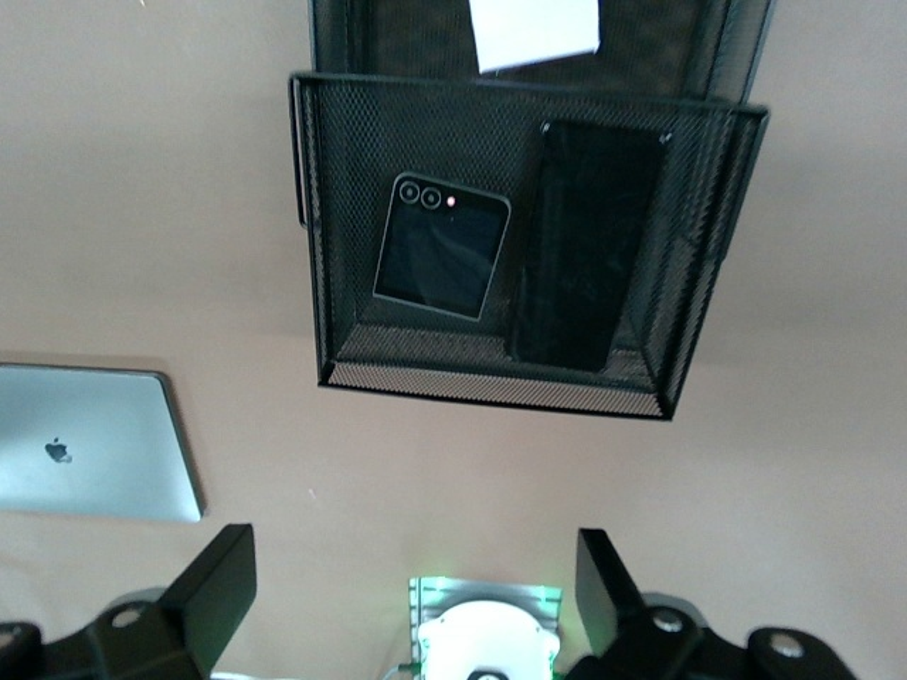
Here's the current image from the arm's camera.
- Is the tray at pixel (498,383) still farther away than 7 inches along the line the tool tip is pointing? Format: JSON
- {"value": true}
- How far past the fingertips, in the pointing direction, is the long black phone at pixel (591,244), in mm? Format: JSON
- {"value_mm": 179}
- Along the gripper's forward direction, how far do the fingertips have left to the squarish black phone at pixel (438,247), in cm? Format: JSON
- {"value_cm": 19.1}
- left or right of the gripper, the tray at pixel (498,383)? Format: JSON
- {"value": "right"}
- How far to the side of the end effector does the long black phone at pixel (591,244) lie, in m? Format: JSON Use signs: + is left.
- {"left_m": -0.094}
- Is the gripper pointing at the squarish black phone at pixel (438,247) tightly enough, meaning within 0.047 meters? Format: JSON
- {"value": false}
